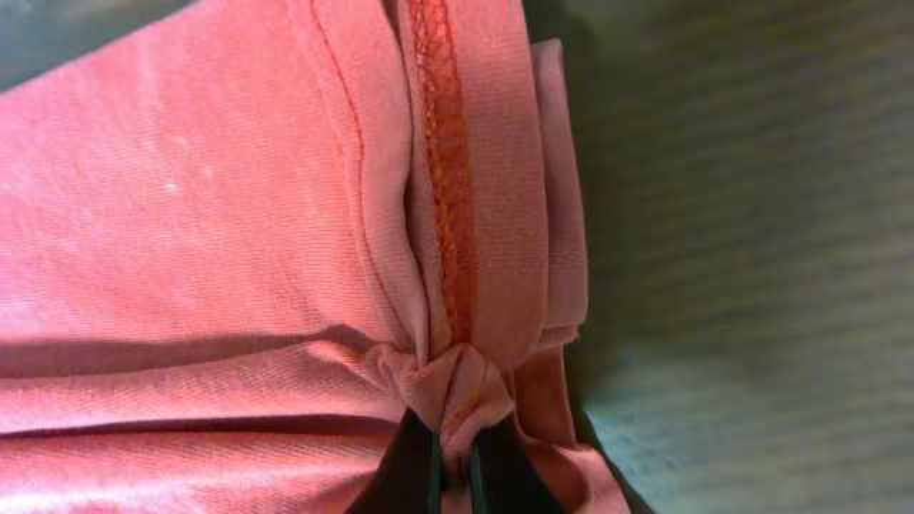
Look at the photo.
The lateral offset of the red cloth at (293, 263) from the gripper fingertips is 3 centimeters to the left.
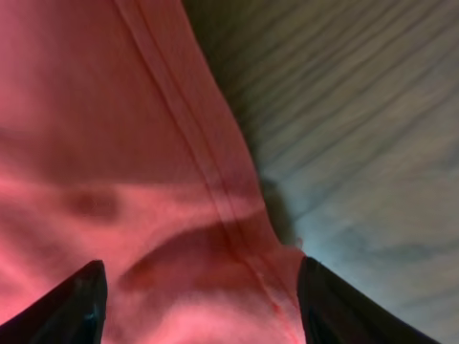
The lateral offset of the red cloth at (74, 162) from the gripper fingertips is 5 centimeters to the left.
